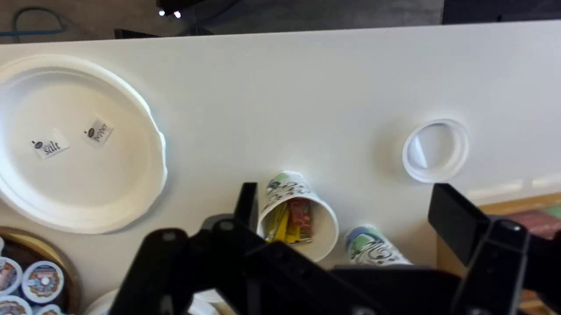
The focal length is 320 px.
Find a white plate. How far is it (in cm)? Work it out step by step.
Location: (150, 175)
Edge pixels: (83, 60), (83, 233)
Apparent size = 233 - 60 = 173 px
Physical size ~ 22.4 cm
Distance from the camera = focal length * physical size / apparent size = 320 * 22.4 / 173 = 41.4 cm
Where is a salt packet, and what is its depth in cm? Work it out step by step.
Location: (49, 144)
Edge pixels: (36, 151), (65, 138)
Apparent size = sqrt((65 - 36)**2 + (151 - 138)**2) = 32 px
Physical size ~ 4.0 cm
Distance from the camera = focal length * physical size / apparent size = 320 * 4.0 / 32 = 40.0 cm
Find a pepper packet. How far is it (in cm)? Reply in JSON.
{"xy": [99, 131], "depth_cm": 40.5}
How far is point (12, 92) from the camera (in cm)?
37.8
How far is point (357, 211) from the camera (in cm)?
47.0
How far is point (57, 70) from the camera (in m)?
0.372
